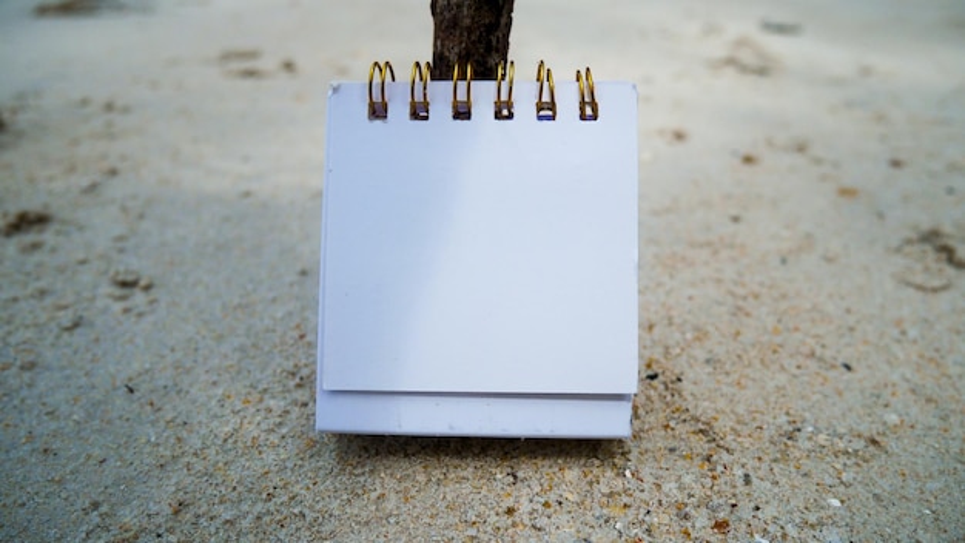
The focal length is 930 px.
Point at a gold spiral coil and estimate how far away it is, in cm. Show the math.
Pixel: (541, 104)
Endpoints: (541, 60), (548, 119)
Size in the image = sqrt((548 - 541)^2 + (119 - 60)^2) = 59 px
Physical size ≈ 1.5 cm
Distance = focal length * physical size / size in the image = 930 * 1.5 / 59 = 23.6 cm
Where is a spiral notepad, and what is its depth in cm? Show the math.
Pixel: (480, 256)
Endpoints: (470, 432), (501, 68)
Size in the image = sqrt((501 - 470)^2 + (432 - 68)^2) = 365 px
Physical size ≈ 9.5 cm
Distance = focal length * physical size / size in the image = 930 * 9.5 / 365 = 24.2 cm
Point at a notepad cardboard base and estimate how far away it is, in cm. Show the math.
Pixel: (474, 415)
Endpoints: (319, 412), (628, 418)
Size in the image = sqrt((628 - 319)^2 + (418 - 412)^2) = 309 px
Physical size ≈ 8.0 cm
Distance = focal length * physical size / size in the image = 930 * 8.0 / 309 = 24.1 cm
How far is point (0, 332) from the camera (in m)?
0.32
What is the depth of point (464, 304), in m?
0.24
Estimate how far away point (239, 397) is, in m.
0.29
